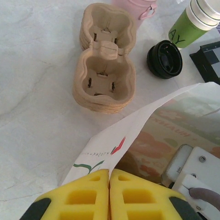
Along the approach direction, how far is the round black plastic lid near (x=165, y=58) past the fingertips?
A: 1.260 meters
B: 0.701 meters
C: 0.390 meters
C
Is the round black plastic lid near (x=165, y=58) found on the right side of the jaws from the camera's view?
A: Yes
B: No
A
